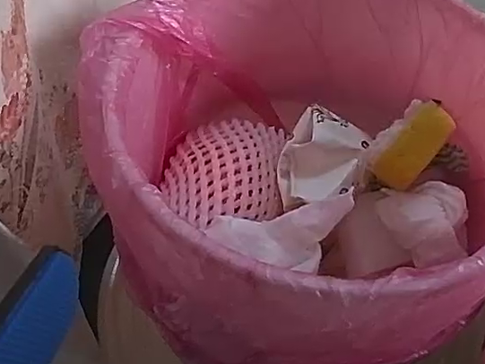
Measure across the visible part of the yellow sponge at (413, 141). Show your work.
Real span ≈ 5.8 cm
Edges: (381, 183), (442, 106)
Span in the image = √((442 − 381)² + (183 − 106)²) = 98 px
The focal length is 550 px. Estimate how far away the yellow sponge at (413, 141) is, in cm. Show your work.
Depth = focal length × real span / span in the image = 550 × 5.8 / 98 = 32.6 cm
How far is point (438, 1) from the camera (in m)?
0.34
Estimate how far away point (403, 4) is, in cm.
35.9
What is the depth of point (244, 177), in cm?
33.5
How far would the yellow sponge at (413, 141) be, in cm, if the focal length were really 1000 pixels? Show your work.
Depth = focal length × real span / span in the image = 1000 × 5.8 / 98 = 59.2 cm
